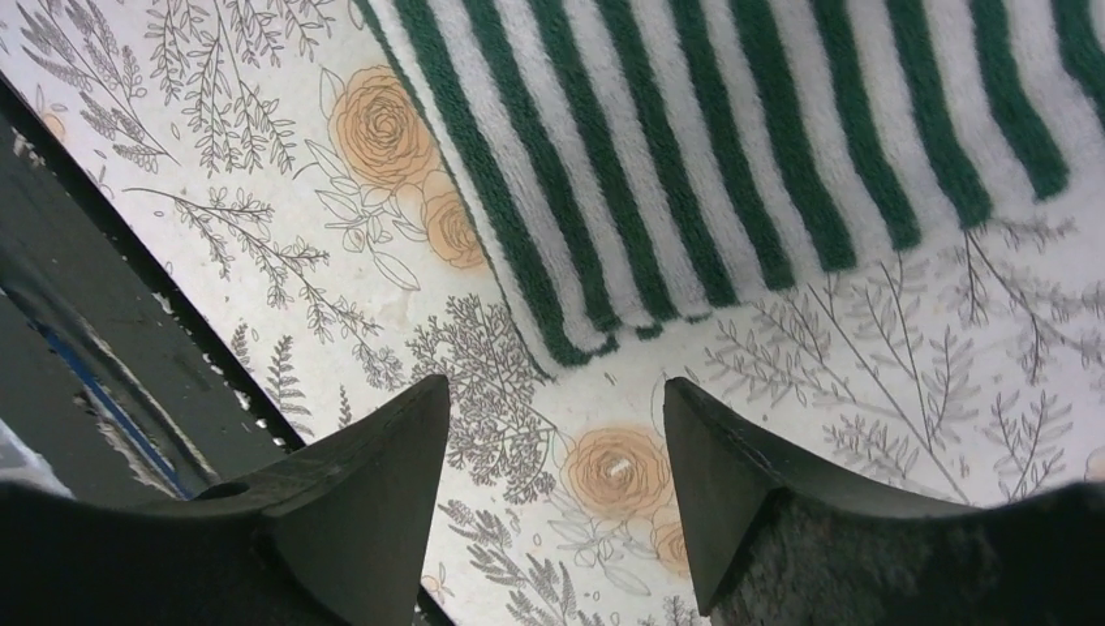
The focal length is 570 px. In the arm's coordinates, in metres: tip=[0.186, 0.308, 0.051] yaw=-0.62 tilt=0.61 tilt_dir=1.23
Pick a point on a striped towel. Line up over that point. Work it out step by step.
Striped towel: pixel (708, 150)
Spot straight below the gripper: (576, 342)
Gap right in the image ~ 0.037 m
Gap up in the image ~ 0.060 m
Image right, in the arm's axes = (cos(yaw), sin(yaw)) = (cos(-0.62), sin(-0.62)) = (0.814, -0.581)
Image up, in the arm's axes = (-sin(yaw), cos(yaw)) = (0.581, 0.814)
Move = gap right * image right + gap up * image up = 0.037 * (0.814, -0.581) + 0.060 * (0.581, 0.814) = (0.065, 0.027) m
Goal = tip + move = (0.186, 0.308) + (0.065, 0.027) = (0.251, 0.335) m
Length of the move = sqrt(0.065**2 + 0.027**2) = 0.070 m
Lined up before the move (within 0.02 m)? 0.070 >= 0.02, so no
